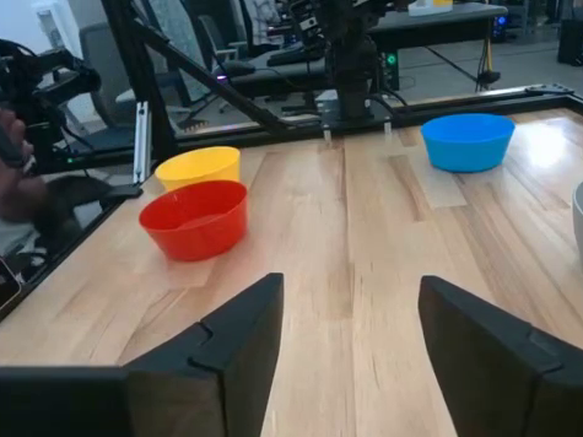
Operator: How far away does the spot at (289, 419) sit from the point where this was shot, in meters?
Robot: 0.25 m
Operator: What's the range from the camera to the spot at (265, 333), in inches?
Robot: 3 in
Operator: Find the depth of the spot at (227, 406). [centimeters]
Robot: 6 cm
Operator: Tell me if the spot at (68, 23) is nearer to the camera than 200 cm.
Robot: no
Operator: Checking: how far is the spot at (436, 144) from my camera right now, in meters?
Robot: 0.51 m
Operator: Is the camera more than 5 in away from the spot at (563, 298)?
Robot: yes
